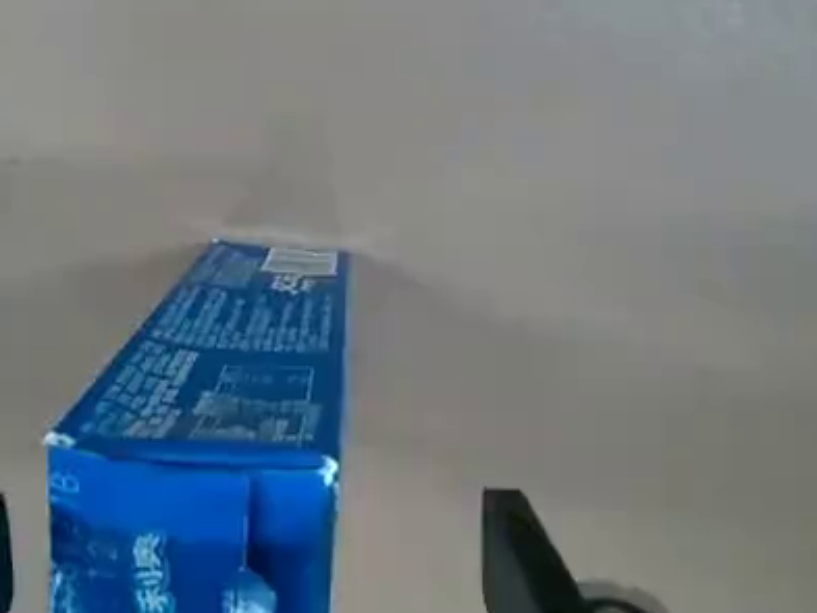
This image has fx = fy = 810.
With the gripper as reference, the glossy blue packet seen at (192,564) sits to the left.
